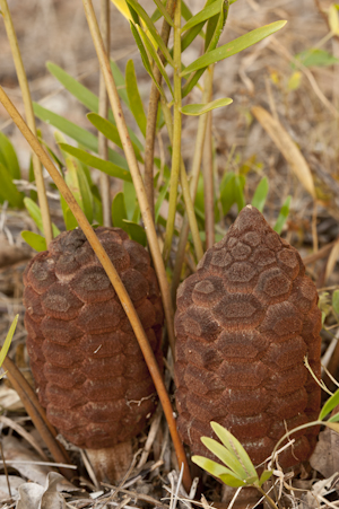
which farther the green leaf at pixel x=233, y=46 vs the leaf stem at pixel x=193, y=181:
the leaf stem
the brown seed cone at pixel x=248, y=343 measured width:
71 mm
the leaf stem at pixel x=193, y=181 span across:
4 mm
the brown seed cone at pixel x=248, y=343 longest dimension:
128 mm
